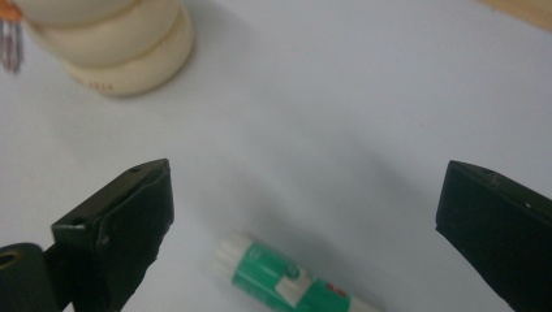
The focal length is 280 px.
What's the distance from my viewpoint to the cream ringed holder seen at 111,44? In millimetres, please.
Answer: 171 mm.
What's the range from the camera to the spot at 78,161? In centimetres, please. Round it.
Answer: 20 cm.
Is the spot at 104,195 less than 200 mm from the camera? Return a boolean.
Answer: True
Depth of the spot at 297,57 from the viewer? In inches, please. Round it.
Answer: 9 in.
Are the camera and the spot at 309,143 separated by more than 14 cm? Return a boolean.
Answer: True
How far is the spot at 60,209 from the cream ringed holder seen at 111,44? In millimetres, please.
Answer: 113 mm.
